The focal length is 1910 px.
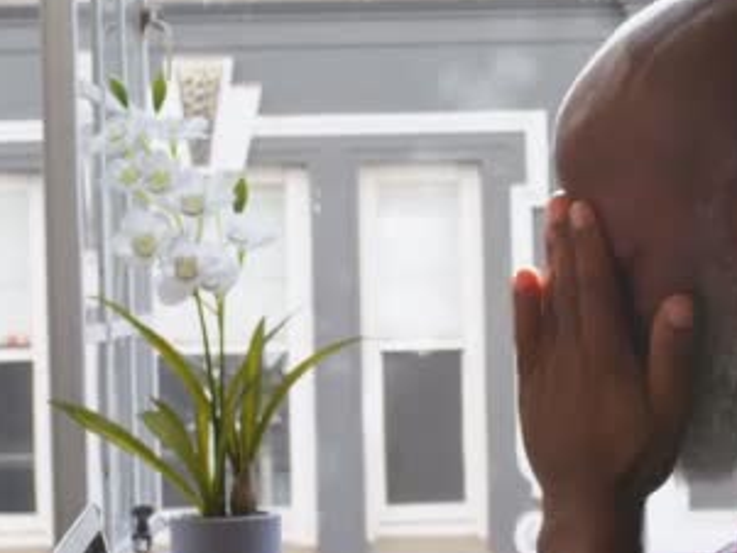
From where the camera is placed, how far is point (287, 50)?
6392 millimetres

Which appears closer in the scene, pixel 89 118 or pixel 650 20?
pixel 650 20

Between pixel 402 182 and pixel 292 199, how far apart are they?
0.43 metres

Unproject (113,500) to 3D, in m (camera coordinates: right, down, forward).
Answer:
(-0.33, 0.29, 2.48)

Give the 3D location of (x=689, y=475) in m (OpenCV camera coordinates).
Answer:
(0.20, 0.13, 1.20)

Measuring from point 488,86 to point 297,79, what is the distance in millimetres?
678

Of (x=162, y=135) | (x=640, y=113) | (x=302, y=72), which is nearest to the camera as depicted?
(x=640, y=113)

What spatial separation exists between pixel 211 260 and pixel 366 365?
14.0 feet

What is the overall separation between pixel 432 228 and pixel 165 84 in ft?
14.9

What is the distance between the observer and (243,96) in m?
6.35

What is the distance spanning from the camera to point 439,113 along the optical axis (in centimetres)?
666

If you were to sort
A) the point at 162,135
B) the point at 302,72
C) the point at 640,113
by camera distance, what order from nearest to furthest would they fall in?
the point at 640,113, the point at 162,135, the point at 302,72

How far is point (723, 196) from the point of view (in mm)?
1045

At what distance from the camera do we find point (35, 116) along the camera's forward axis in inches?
257

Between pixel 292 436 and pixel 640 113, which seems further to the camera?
pixel 292 436

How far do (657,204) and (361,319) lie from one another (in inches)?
219

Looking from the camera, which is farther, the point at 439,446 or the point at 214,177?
the point at 439,446

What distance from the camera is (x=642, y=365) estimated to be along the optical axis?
1187mm

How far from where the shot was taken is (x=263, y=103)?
6416mm

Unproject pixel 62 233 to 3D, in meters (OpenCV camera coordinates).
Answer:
(-0.37, -0.05, 2.33)

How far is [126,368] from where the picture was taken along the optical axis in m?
2.63

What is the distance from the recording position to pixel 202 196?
2304 mm

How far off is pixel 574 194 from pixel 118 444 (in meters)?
1.28
